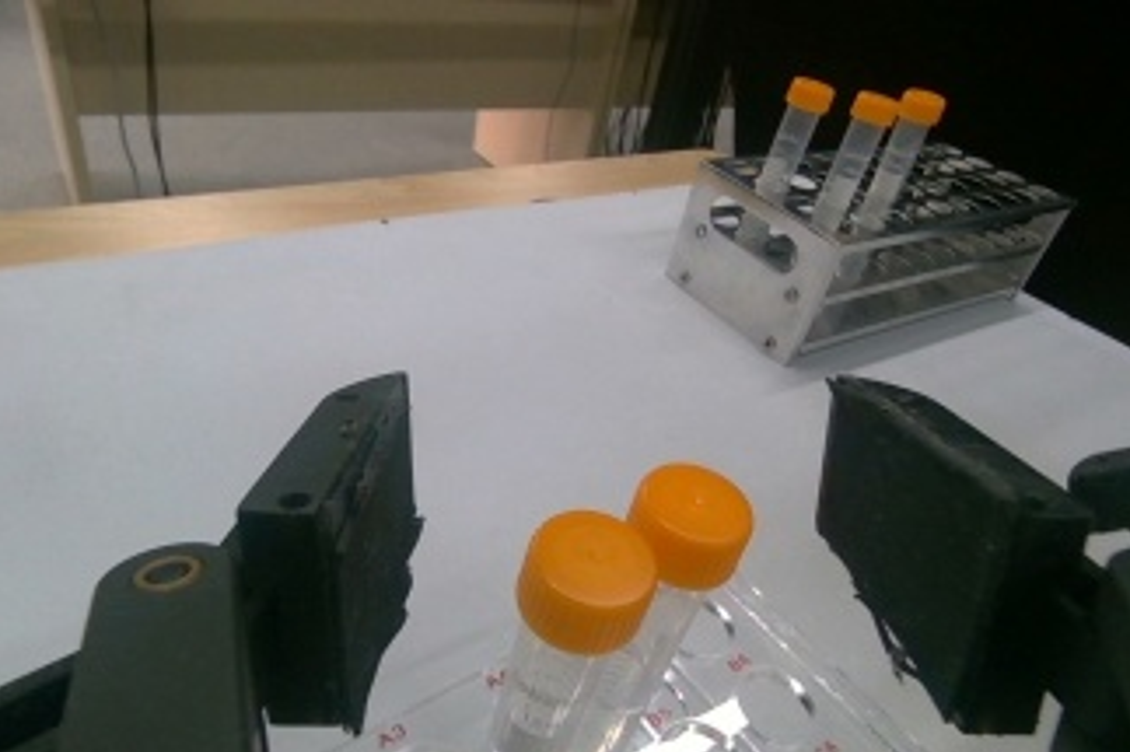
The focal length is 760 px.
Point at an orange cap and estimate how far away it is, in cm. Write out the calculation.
Position in the image: (687, 512)
Endpoints: (690, 466), (690, 589)
Span in the image = 589 - 466 = 123 px
Real span ≈ 2.1 cm
Distance from the camera = focal length * real span / span in the image = 760 * 2.1 / 123 = 13.0 cm
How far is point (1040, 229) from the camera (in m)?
0.481
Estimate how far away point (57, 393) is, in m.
0.298
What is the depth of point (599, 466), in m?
0.321
